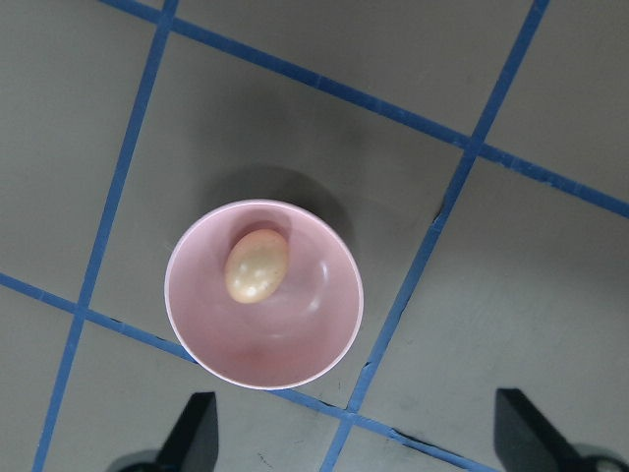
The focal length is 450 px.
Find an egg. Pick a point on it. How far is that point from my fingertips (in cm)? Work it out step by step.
Where the fingertips would meet: at (352, 400), depth ≈ 16.0 cm
Egg: at (257, 265), depth ≈ 32.2 cm
Ahead = object depth − fingertip depth = 32.2 − 16.0 = 16.2 cm
Right of the fingertips ≈ -5.6 cm
Down from the fingertips ≈ -3.7 cm
Distance = √(ahead² + right² + down²) = √(16.2² + (-5.6)² + (-3.7)²) = 17.5 cm
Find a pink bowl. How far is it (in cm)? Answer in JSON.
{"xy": [280, 341], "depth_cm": 34.8}
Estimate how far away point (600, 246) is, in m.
0.335
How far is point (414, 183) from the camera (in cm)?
33.4
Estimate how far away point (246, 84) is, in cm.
32.7
